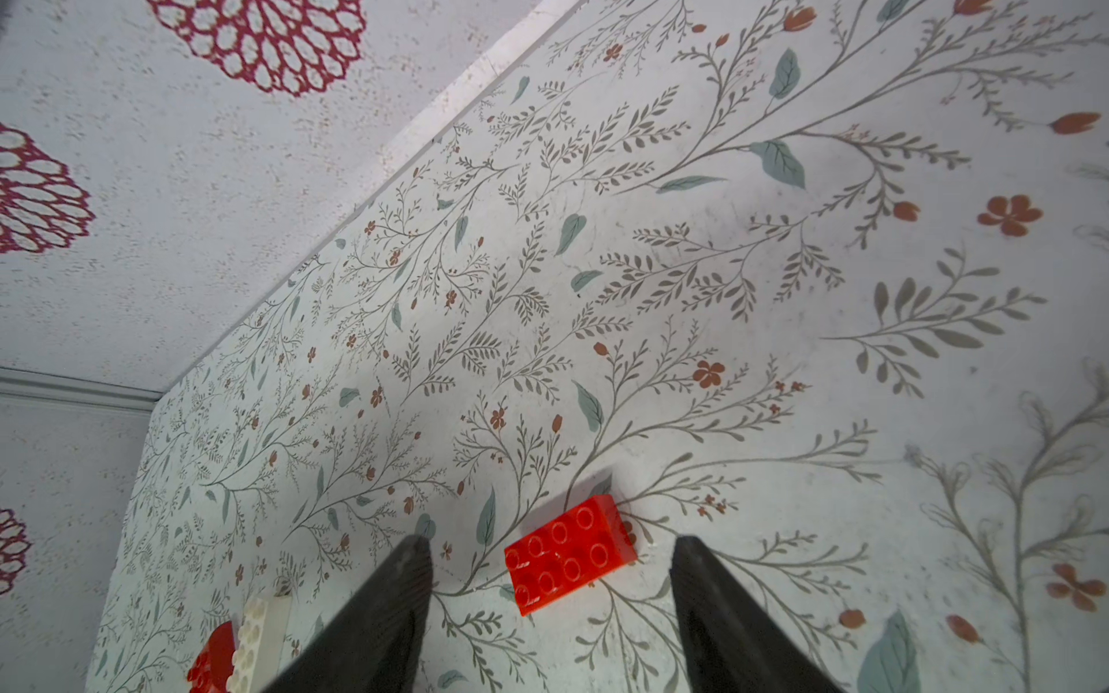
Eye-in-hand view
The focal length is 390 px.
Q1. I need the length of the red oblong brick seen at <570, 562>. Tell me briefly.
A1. Probably 66 mm.

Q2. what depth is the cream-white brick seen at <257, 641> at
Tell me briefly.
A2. The camera is 315 mm from the cream-white brick seen at <257, 641>.

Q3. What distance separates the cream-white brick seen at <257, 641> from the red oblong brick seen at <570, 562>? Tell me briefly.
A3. ~307 mm

